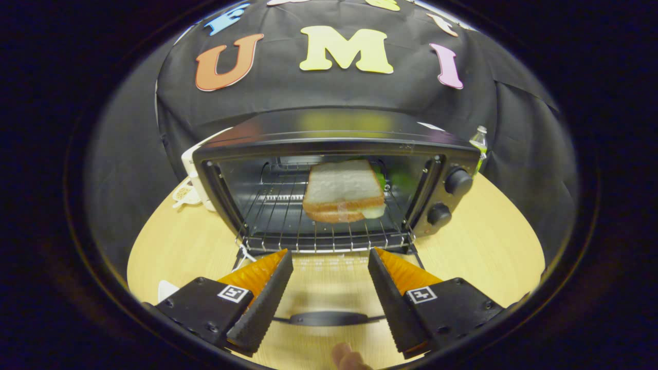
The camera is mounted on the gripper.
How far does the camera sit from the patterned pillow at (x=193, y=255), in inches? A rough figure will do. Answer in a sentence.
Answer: I can't answer that: there isn't a patterned pillow in the photo.
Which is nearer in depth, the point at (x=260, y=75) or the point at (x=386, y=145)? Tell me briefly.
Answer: Closer: the point at (x=386, y=145)
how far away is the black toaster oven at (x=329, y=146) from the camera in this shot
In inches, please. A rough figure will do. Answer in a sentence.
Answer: The camera is 5 inches from the black toaster oven at (x=329, y=146).
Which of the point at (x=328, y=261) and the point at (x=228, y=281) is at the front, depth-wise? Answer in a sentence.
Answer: The point at (x=228, y=281) is nearer the lens.
